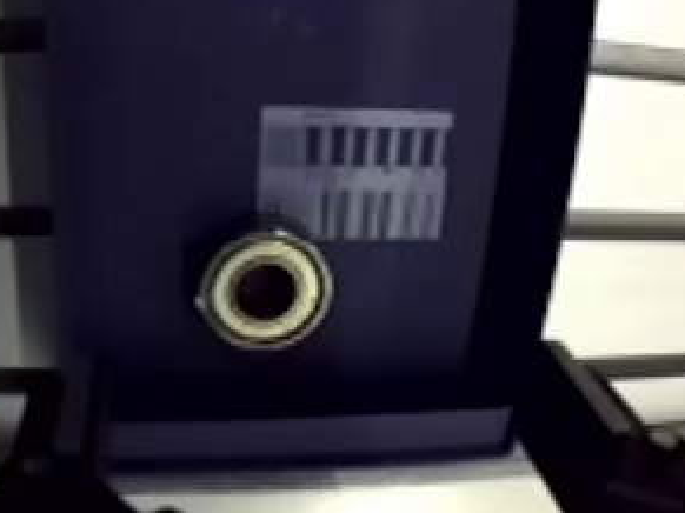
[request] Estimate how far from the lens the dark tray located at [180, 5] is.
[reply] 20.6 centimeters.
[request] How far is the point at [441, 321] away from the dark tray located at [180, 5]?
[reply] 11.4 centimeters.
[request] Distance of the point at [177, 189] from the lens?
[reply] 22.4 centimeters.
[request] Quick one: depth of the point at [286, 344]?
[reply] 23.8 centimeters.
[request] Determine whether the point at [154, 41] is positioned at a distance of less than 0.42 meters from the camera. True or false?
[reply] True.
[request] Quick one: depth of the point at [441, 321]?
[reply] 25.7 centimeters.
